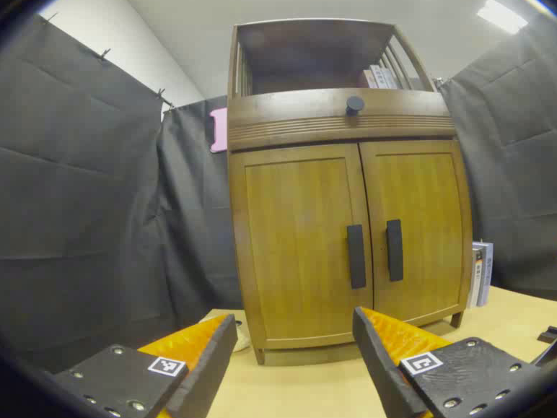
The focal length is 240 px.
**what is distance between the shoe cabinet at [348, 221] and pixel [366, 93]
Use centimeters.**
31 centimeters.

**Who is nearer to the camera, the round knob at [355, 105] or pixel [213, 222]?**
The round knob at [355, 105].

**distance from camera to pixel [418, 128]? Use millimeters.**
392 millimeters.

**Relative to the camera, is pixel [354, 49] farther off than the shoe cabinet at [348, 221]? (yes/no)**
Yes.

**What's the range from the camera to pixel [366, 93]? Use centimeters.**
41 centimeters.

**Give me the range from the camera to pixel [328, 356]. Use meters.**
0.50 meters.

